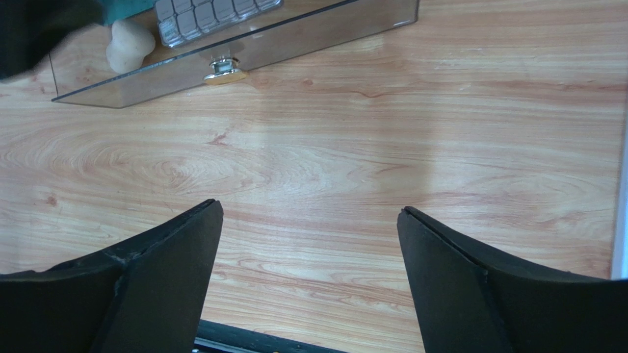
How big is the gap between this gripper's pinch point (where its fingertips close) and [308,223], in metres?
0.16

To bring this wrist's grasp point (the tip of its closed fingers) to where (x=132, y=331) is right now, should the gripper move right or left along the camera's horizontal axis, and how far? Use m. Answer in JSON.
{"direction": "left", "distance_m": 0.043}

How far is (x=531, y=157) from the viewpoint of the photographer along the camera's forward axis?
25.1cm

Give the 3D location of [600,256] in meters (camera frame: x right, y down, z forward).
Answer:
(0.226, 0.063, 0.244)

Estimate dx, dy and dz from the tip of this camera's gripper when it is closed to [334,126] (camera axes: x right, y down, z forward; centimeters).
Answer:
(2.4, -6.2, 14.5)

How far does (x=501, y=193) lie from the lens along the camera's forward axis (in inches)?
10.24

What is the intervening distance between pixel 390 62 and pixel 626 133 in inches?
7.21

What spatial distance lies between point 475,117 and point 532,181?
0.07 m

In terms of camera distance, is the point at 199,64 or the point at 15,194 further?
the point at 15,194

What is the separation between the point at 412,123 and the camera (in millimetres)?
275

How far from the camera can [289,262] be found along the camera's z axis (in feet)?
1.05

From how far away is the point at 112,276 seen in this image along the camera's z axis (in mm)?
70

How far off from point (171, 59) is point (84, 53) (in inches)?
8.12

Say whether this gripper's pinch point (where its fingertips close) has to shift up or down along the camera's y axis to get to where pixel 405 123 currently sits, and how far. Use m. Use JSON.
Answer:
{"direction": "up", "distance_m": 0.063}

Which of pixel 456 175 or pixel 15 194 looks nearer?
pixel 456 175

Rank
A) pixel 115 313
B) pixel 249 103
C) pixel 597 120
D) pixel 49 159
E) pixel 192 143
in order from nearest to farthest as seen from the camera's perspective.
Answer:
pixel 115 313 → pixel 597 120 → pixel 249 103 → pixel 192 143 → pixel 49 159

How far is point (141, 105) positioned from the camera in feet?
1.16

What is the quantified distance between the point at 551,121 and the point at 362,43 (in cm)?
16.5

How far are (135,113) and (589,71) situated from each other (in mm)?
428

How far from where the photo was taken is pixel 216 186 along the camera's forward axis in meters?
0.34

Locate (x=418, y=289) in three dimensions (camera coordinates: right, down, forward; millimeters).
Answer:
(41, 43, 119)

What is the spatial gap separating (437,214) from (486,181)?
0.158 feet

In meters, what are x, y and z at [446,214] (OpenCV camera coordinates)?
(0.119, 0.033, 0.274)

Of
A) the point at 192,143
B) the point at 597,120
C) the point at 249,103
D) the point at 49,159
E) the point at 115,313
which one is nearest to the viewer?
the point at 115,313

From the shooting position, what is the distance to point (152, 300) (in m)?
0.09

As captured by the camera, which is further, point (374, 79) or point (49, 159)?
point (49, 159)

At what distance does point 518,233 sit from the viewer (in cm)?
25.9
